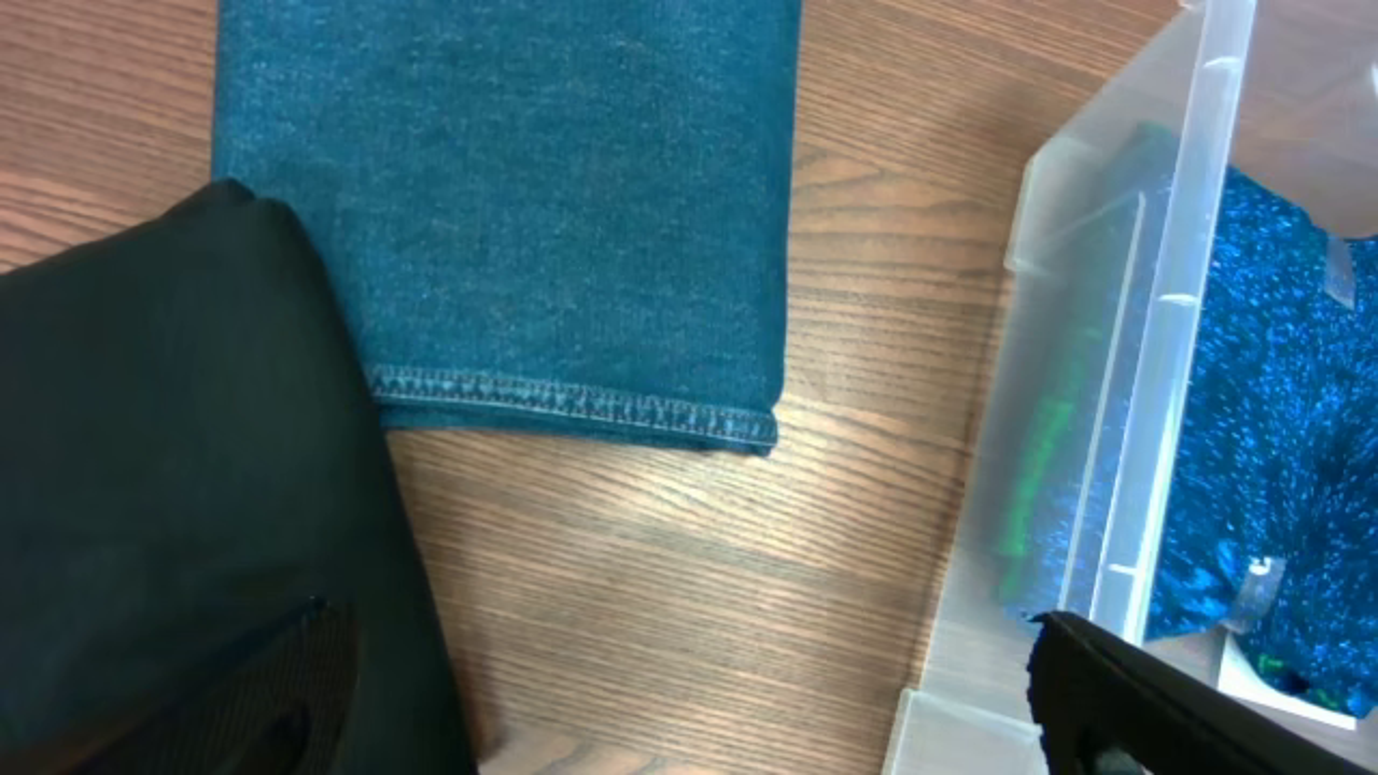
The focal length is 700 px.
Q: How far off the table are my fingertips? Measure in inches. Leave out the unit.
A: 8.1
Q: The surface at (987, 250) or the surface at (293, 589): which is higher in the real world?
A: surface at (293, 589)
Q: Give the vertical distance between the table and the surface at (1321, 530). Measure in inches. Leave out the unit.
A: 2.2
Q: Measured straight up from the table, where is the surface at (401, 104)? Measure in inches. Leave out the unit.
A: 1.8
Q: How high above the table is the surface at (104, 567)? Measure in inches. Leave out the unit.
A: 2.1
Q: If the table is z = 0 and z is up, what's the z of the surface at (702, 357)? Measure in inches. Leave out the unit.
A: 1.9
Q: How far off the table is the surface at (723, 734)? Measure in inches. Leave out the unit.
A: 0.0
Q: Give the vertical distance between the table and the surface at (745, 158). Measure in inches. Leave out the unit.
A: 2.1
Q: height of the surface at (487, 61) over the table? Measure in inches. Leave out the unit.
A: 2.1
